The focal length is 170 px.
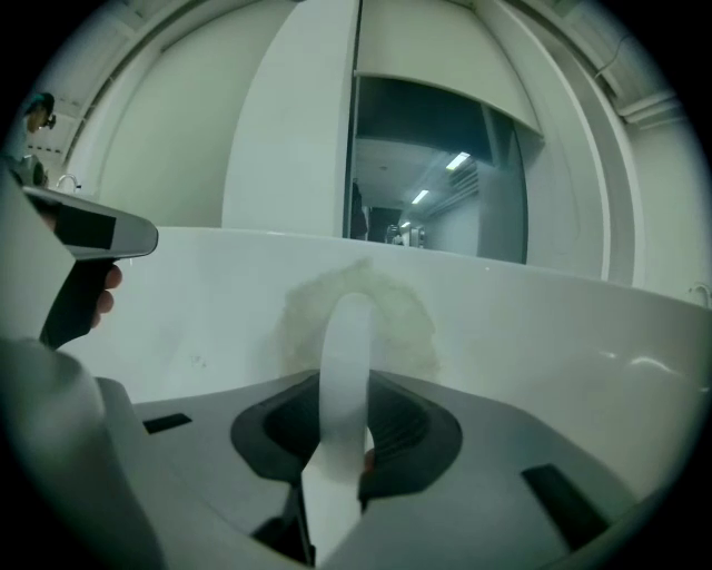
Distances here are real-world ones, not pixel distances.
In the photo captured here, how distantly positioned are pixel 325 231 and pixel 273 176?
0.142 metres

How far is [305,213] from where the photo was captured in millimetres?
258

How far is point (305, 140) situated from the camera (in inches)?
9.31

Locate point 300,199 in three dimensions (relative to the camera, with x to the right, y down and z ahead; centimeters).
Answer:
(-9.4, -14.5, 25.4)

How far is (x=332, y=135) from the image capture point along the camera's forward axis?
235 millimetres

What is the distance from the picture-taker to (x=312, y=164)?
244 millimetres

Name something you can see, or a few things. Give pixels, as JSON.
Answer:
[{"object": "white strap", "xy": [347, 345]}]

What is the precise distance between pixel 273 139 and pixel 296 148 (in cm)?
5.7

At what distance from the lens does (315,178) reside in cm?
24.9

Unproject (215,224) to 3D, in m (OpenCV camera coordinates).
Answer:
(-0.444, -0.197, 0.417)

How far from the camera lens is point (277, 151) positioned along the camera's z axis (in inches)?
9.41

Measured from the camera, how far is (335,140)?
9.31 inches

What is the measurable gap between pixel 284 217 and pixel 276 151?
0.131 m

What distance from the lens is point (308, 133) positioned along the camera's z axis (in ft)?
0.767

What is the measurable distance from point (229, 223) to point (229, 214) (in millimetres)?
17
